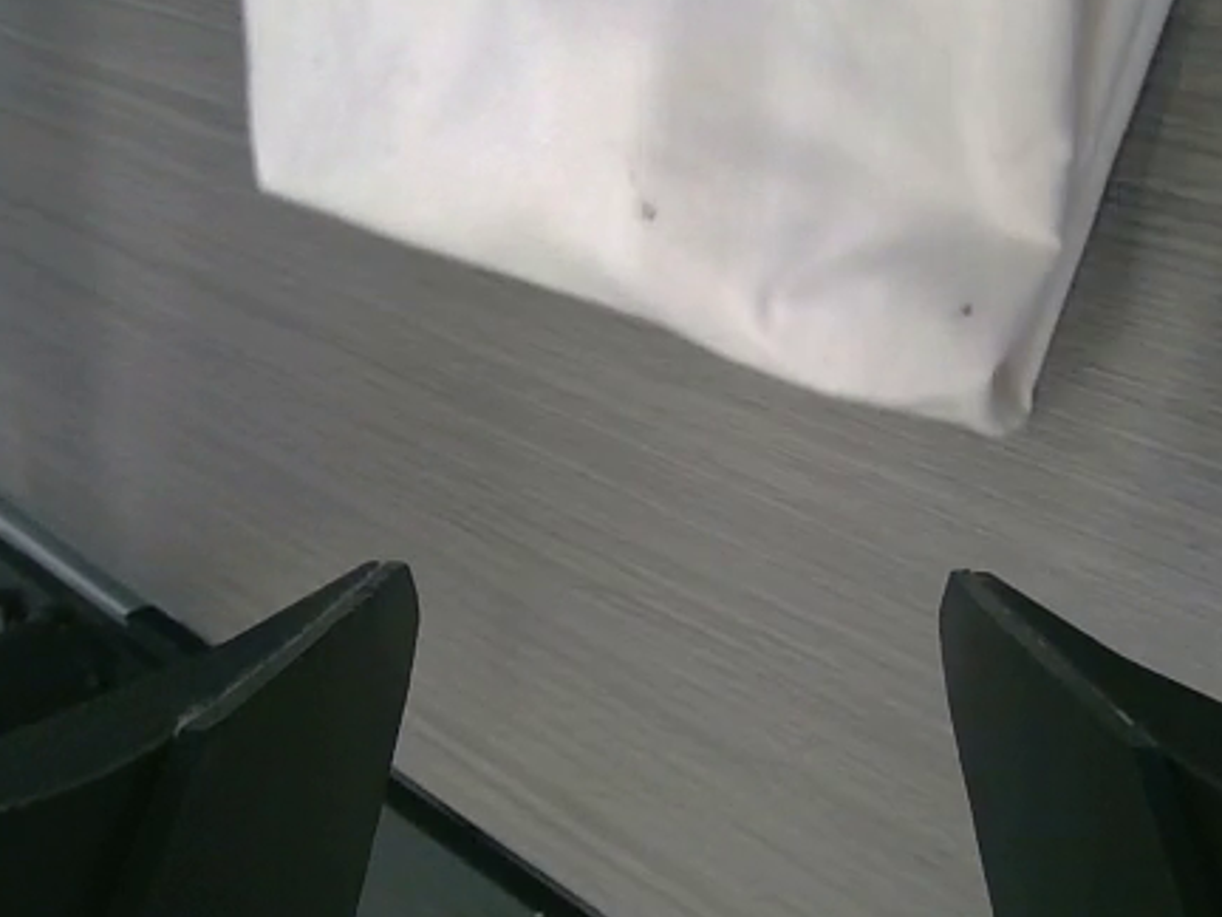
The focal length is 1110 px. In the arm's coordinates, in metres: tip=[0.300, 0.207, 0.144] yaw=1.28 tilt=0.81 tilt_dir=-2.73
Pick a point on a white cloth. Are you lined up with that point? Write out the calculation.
White cloth: pixel (872, 91)
Spot straight below the gripper: (977, 410)
Error right in the picture ≈ -0.026 m
Error up in the picture ≈ 0.066 m
Picture right, in the arm's axes = (cos(yaw), sin(yaw)) = (cos(1.28), sin(1.28)) = (0.287, 0.958)
Picture up, in the arm's axes = (-sin(yaw), cos(yaw)) = (-0.958, 0.287)
Move = error right × picture right + error up × picture up = -0.026 × (0.287, 0.958) + 0.066 × (-0.958, 0.287) = (-0.071, -0.006) m
New position = tip + move = (0.300, 0.207) + (-0.071, -0.006) = (0.229, 0.201) m
Length of the move = √((-0.071)² + (-0.006)²) = 0.071 m
Lined up (within 0.02 m)? 0.071 ≥ 0.02, so no
